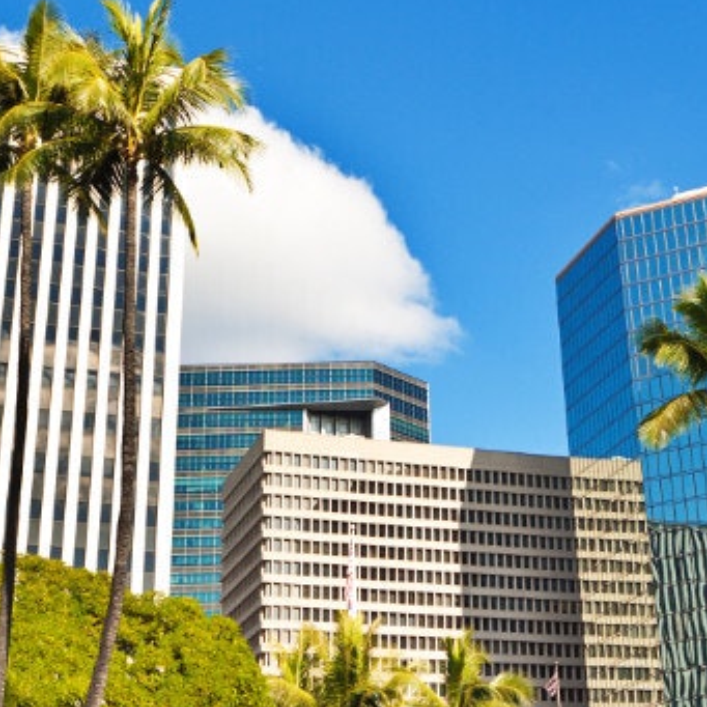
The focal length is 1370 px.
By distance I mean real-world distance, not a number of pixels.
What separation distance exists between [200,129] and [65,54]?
3.32 meters

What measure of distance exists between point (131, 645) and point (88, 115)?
23521 millimetres

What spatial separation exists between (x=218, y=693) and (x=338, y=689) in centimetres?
1215

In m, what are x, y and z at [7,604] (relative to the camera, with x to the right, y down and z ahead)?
(-7.72, 5.58, 32.22)

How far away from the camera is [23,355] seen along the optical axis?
33.6 metres

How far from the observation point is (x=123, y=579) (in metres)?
31.1

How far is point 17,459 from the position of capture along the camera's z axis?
31.6m

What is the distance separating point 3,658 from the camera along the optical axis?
32.3 metres

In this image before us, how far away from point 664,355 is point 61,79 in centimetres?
2074

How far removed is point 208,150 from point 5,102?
573 cm

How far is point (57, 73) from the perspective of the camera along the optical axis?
103 feet

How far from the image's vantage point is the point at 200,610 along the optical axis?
53.3 meters

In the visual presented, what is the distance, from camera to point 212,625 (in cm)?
5223

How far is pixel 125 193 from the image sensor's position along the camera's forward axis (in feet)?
103

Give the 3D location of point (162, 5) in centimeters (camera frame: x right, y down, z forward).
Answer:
(-436, -798, 3133)

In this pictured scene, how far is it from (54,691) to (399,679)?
78.2ft

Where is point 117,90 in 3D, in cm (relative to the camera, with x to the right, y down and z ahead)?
(-530, -594, 3103)

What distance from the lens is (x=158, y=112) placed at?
31256 mm
